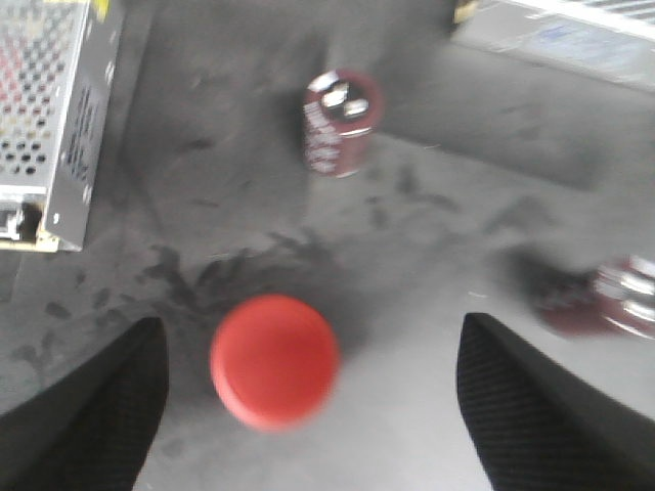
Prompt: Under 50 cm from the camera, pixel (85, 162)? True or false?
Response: True.

